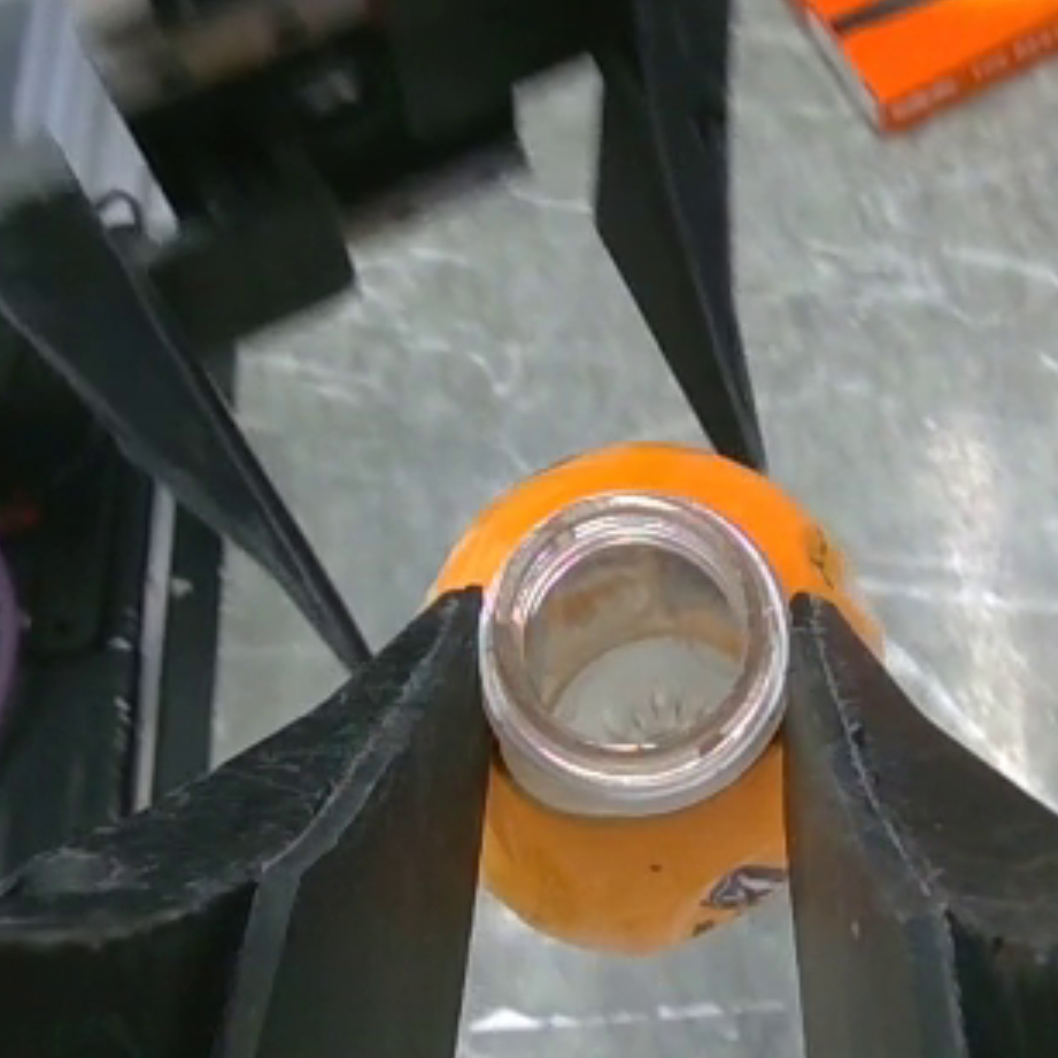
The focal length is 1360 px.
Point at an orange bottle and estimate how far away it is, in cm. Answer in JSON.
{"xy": [639, 570], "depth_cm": 14.4}
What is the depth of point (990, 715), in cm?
47.7
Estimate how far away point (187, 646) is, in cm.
54.1
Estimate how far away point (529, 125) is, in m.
0.611
